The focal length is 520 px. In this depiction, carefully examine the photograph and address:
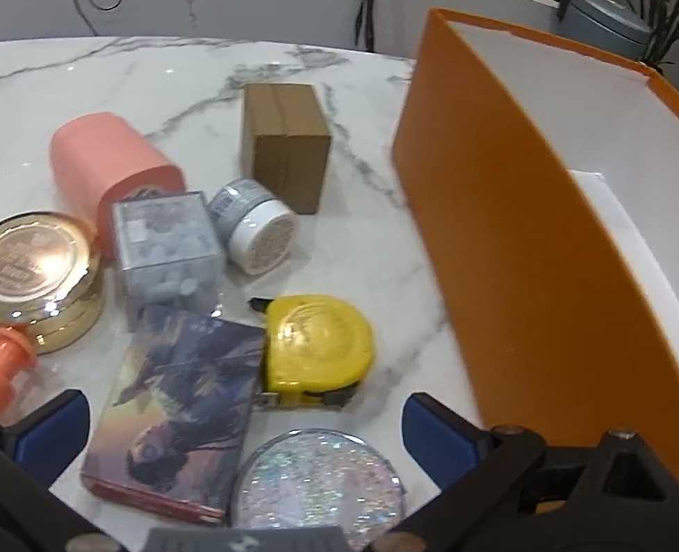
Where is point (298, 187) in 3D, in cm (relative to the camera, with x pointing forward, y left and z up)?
(29.3, 2.3, 5.0)

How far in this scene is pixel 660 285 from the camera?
347mm

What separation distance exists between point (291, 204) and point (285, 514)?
6.99 inches

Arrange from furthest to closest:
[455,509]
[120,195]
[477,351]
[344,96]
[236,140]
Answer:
[344,96] > [236,140] > [477,351] > [120,195] > [455,509]

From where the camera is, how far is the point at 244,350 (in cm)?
21.5

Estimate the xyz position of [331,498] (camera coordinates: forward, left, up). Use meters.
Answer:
(0.191, 0.001, -0.087)

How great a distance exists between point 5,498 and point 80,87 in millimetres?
395

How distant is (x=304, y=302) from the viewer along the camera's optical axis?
242mm

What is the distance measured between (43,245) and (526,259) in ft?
0.725

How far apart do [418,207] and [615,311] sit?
0.579ft

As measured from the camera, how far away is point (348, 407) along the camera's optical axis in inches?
9.21

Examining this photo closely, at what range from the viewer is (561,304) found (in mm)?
188

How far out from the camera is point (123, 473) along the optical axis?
0.551 feet

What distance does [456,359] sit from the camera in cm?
26.4

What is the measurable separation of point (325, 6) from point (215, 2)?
289 millimetres

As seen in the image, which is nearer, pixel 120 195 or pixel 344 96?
pixel 120 195

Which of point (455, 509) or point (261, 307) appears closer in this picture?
point (455, 509)

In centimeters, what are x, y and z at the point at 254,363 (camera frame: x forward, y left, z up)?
(21.2, 3.5, -3.6)

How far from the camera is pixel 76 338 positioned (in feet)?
0.726

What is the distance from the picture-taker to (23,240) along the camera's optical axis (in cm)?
22.0

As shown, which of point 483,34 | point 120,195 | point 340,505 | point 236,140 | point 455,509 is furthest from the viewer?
point 236,140

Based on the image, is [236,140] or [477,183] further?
[236,140]

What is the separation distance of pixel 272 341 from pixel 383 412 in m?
0.062
